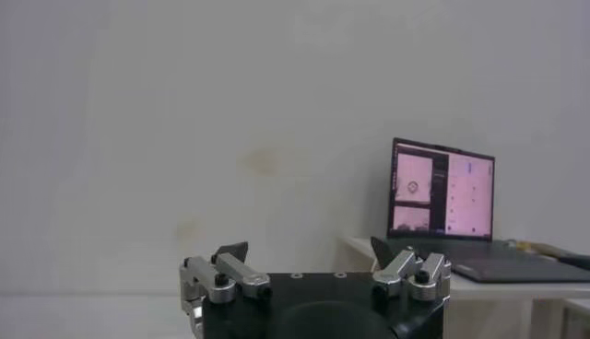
Q1. Tell me which of the surface at 328,254 and the surface at 534,243 sits nearer to the lens.
A1. surface at 328,254

Q2. Measure the straight-line distance from the surface at 139,98 to the surface at 448,134. Use inches.
A2. 33.2

Q3. From the camera, how far is the surface at 139,98? Use inches.
A3. 26.6

